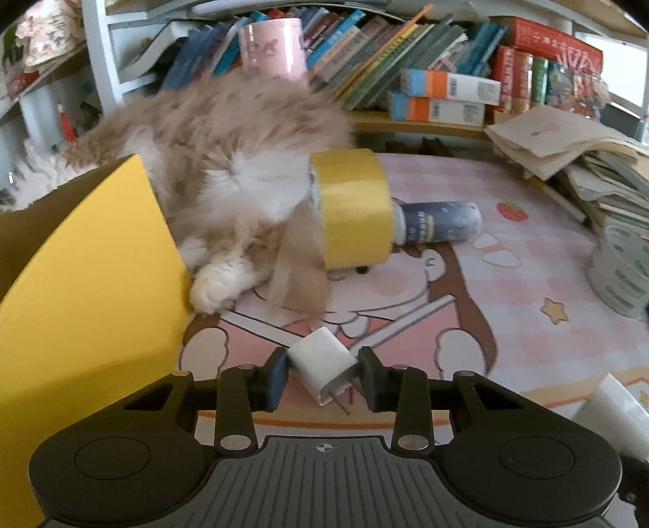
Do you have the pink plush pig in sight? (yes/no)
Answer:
no
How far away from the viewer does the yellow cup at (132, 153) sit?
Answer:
I can't see the yellow cup here.
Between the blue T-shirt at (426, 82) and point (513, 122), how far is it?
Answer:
I can't find the blue T-shirt in this picture.
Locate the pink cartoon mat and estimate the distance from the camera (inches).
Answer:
(507, 284), 8.3 in
